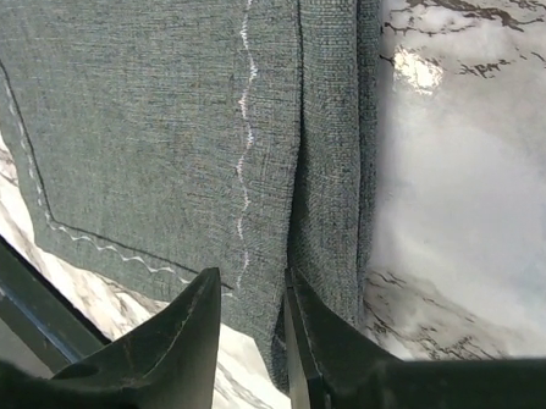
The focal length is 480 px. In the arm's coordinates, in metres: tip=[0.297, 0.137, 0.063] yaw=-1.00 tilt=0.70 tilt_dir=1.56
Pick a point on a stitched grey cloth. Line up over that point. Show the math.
Stitched grey cloth: at (176, 67)
Where the gripper would land: (304, 235)
Gap right in the picture: about -0.067 m
Gap up in the picture: about 0.049 m
Picture right, in the arm's axes = (cos(yaw), sin(yaw)) = (cos(-1.00), sin(-1.00)) = (0.540, -0.841)
Picture up, in the arm's axes = (-sin(yaw), cos(yaw)) = (0.841, 0.540)
Move = gap right * picture right + gap up * picture up = -0.067 * (0.540, -0.841) + 0.049 * (0.841, 0.540) = (0.005, 0.083) m
Goal = tip + move = (0.297, 0.137) + (0.005, 0.083) = (0.302, 0.220) m
Distance to move = sqrt(0.005^2 + 0.083^2) = 0.083 m
Lined up before the move (within 0.02 m)? 0.083 >= 0.02, so no
